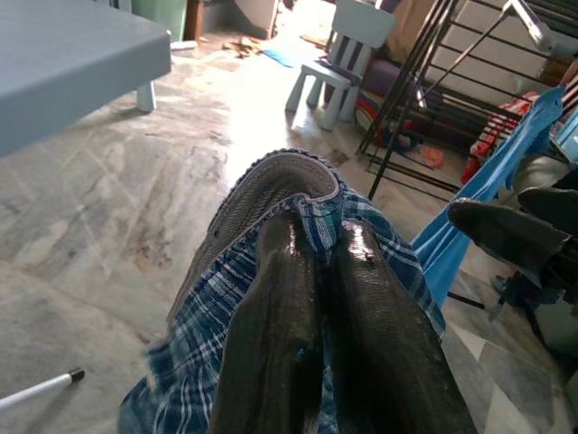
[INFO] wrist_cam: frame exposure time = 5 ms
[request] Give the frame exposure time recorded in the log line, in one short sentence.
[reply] The frame exposure time is 5 ms.
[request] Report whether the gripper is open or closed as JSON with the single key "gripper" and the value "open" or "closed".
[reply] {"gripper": "closed"}
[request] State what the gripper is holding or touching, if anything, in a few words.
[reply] A blue plaid fabric item
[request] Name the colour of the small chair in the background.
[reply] Pale blue-grey
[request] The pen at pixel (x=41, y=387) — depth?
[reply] 71.5 cm.
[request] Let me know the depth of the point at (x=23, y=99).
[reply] 24.4 cm.
